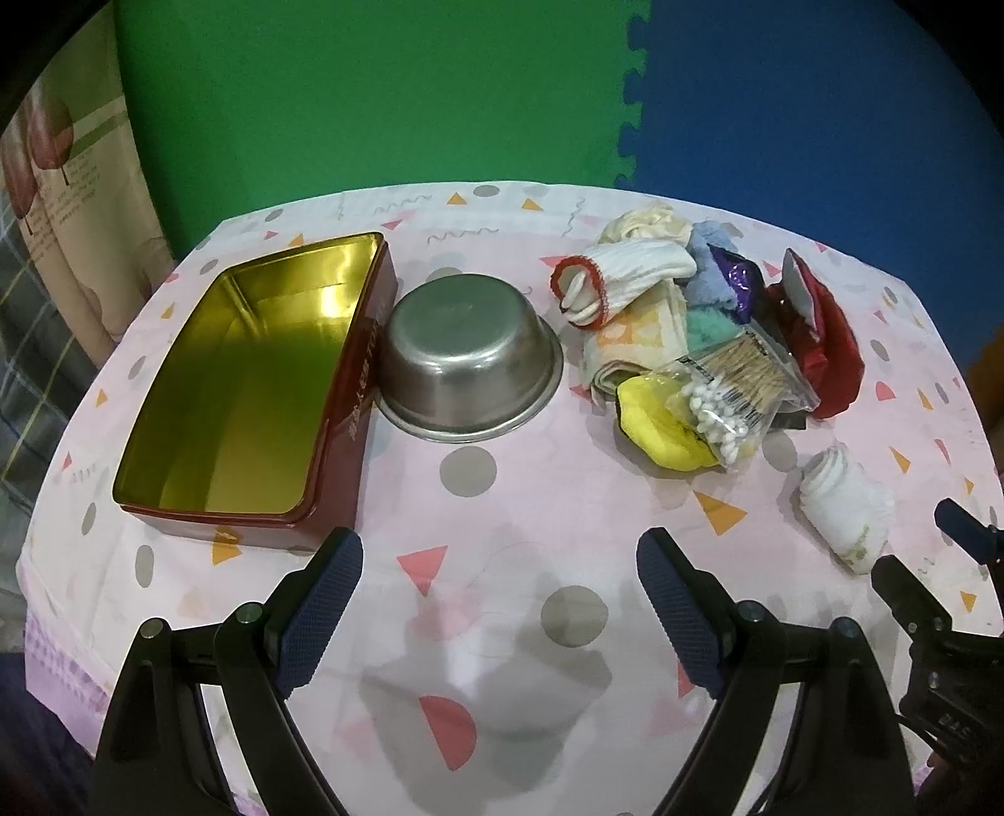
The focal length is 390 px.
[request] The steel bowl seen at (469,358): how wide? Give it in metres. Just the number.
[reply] 0.117
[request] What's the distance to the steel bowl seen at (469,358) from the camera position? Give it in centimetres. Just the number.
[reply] 20.7
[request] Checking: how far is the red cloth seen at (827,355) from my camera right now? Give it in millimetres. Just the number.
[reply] 183
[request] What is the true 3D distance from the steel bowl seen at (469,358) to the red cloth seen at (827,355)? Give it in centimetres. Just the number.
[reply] 23.4
